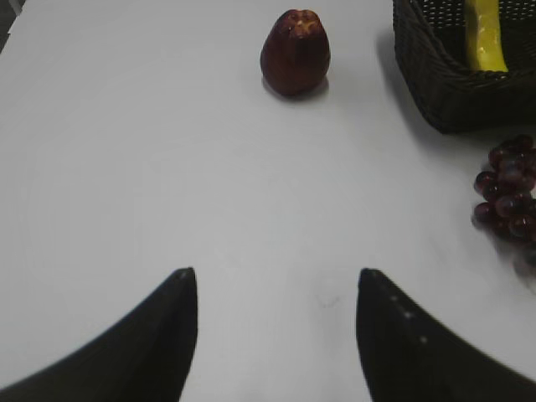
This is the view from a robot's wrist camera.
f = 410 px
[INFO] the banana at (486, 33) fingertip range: 16 in
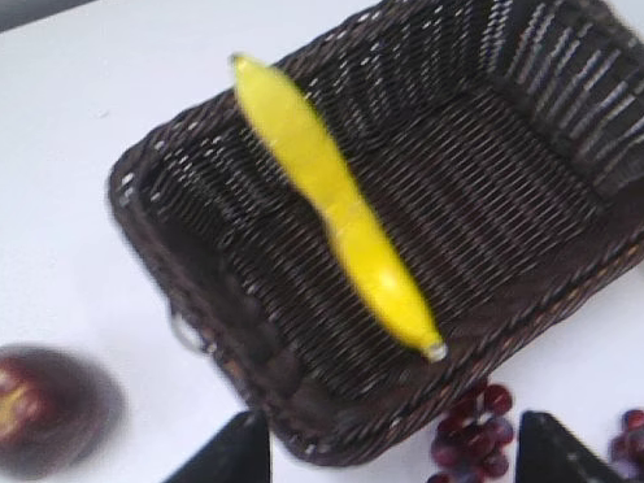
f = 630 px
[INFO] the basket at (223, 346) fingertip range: 7 in
